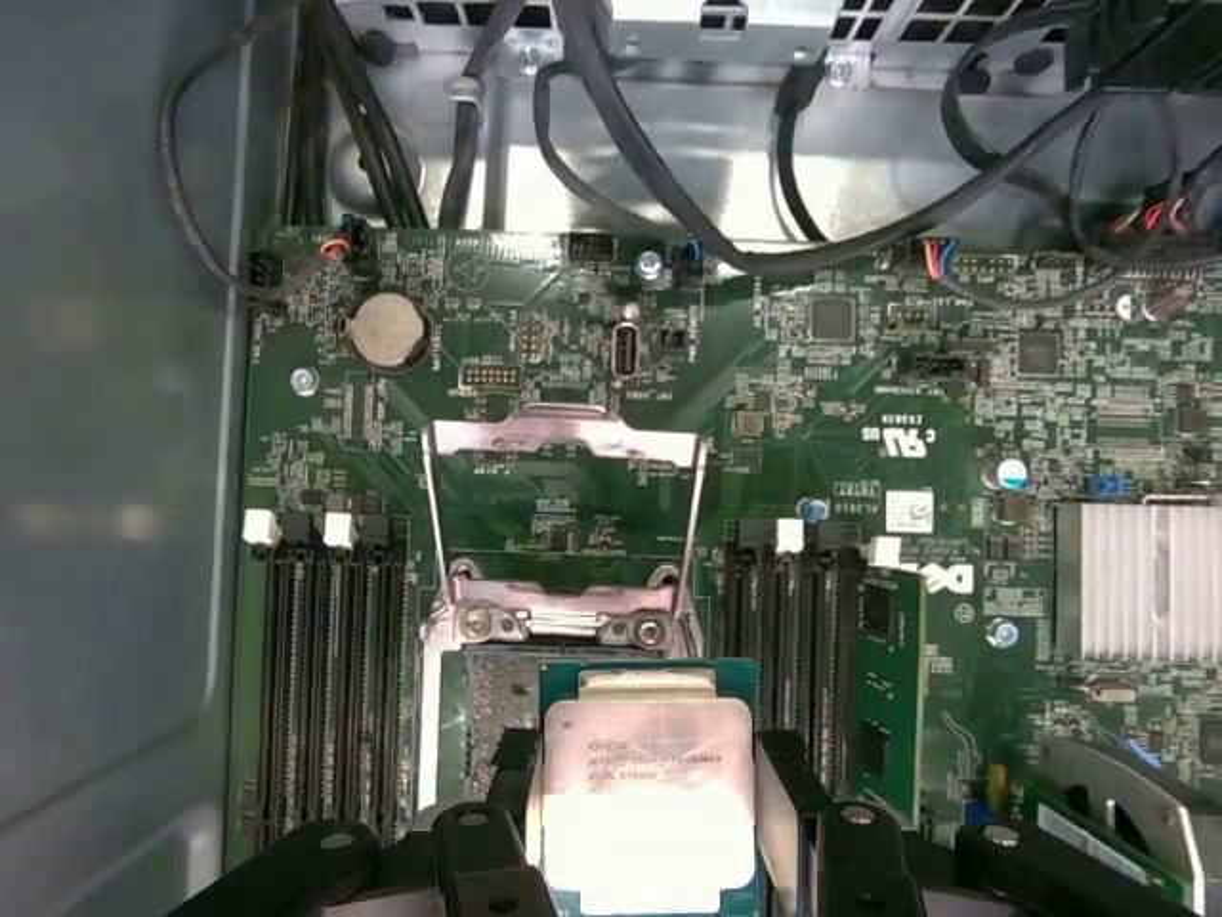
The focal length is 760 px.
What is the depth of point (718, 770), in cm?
15.4
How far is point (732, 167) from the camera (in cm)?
22.6
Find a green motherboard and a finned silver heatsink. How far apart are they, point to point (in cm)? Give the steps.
Green motherboard: at (860, 402), depth ≈ 21.0 cm
Finned silver heatsink: at (1138, 568), depth ≈ 19.6 cm
Offset across the image ≈ 8.2 cm
Depth offset = 21.0 - 19.6 = 1.4 cm
Straight-line distance = √(offset across the image² + depth offset²) = √(8.2² + 1.4²) = 8.3 cm
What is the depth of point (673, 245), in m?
0.212
